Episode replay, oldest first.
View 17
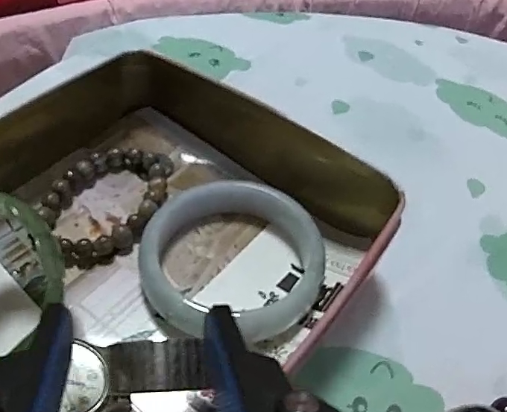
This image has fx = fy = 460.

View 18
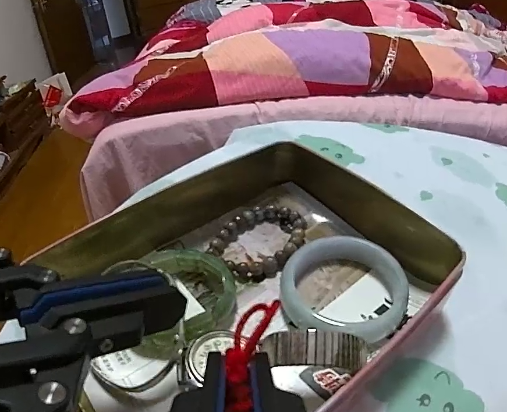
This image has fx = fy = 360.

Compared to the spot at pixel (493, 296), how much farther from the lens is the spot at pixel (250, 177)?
6.1 centimetres.
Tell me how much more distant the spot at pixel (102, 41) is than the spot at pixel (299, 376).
361.6 centimetres.
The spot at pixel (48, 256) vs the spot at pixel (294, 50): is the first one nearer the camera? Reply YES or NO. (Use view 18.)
YES.
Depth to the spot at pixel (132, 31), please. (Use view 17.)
29.7 centimetres.
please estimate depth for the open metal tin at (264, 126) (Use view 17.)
19.1 centimetres.
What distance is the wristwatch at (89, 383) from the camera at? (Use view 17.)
14.2 centimetres.
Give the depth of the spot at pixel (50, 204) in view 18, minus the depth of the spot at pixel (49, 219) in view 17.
120.9 centimetres.
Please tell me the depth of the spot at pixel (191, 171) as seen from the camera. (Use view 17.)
21.5 centimetres.
